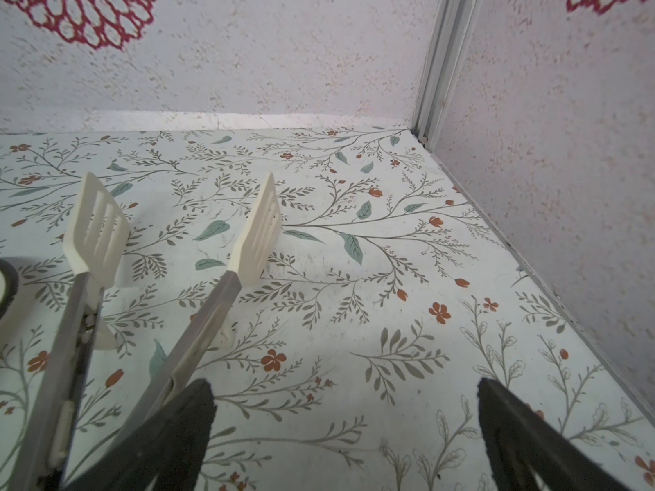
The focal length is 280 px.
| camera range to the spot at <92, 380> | 17.5cm |
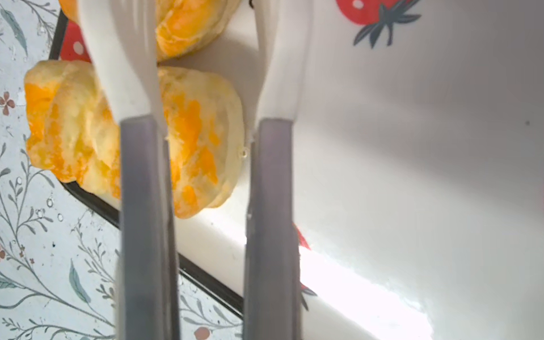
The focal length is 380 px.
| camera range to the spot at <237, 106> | 16.3cm |
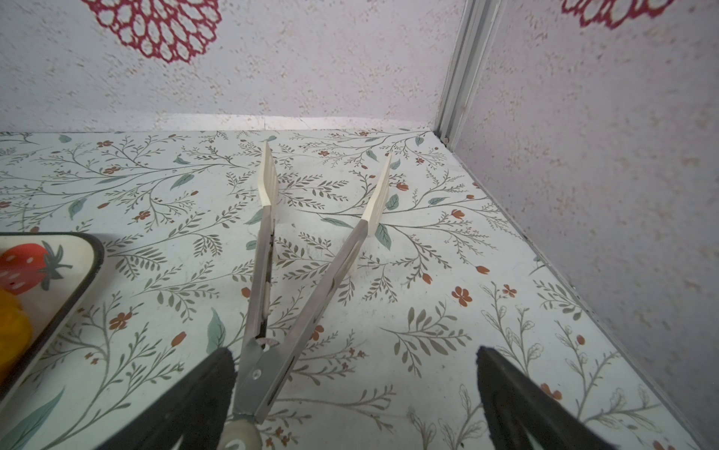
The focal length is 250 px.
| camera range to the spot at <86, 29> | 33.9cm |
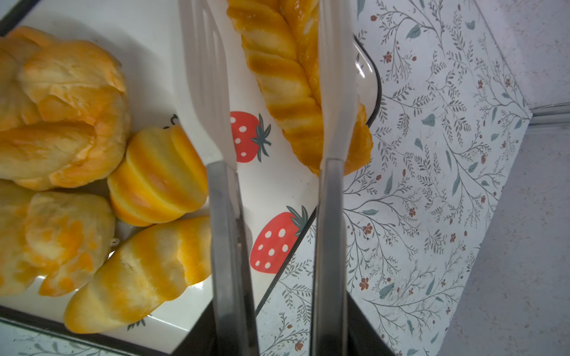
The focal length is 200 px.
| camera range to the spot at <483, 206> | 39.0cm |
